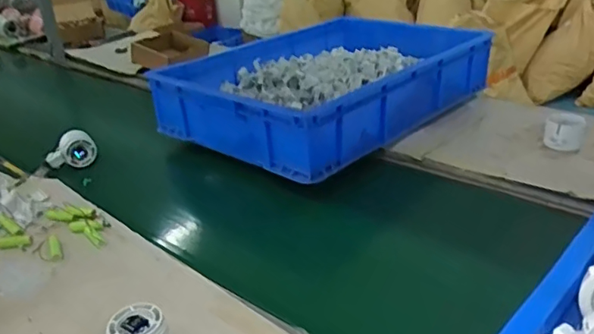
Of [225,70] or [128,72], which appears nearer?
[225,70]

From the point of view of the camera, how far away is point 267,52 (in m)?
1.21

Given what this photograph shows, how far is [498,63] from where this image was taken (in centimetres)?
271.2

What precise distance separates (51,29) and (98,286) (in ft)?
3.71

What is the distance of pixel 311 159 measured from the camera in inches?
32.61

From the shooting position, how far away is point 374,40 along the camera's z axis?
1363 millimetres

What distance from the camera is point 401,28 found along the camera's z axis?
4.448 feet

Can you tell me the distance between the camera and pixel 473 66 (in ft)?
3.70

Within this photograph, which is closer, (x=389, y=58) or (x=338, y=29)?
(x=389, y=58)

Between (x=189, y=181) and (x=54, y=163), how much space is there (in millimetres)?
255

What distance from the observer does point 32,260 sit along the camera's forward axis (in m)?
0.76

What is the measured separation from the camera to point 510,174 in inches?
33.53

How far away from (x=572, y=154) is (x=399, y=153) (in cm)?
27.3

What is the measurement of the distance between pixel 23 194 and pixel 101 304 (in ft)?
1.04

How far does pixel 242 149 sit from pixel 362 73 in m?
0.27

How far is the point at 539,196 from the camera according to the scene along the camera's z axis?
0.82m

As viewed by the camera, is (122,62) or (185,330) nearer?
(185,330)

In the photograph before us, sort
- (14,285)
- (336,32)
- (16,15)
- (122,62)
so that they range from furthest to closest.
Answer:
(16,15)
(122,62)
(336,32)
(14,285)

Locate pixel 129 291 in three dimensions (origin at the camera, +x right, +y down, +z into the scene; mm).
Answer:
(-196, 146, 663)

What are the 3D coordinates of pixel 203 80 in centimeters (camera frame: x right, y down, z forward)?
(-17.9, -16.6, 108.1)

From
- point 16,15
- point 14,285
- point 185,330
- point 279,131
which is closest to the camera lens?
point 185,330

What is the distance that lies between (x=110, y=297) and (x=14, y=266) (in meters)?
0.20

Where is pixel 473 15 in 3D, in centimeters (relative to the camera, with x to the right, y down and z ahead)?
(82.2, -70.5, 263.8)
